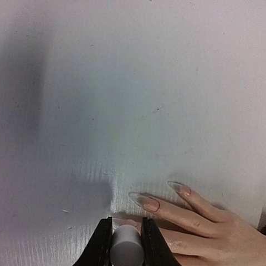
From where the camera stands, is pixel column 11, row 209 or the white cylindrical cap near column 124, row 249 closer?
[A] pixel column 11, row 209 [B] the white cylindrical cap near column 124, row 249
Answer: [B]
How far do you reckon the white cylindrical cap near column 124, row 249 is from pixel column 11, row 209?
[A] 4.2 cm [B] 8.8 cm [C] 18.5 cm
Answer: [B]
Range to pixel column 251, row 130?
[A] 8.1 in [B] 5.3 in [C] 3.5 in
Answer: [A]
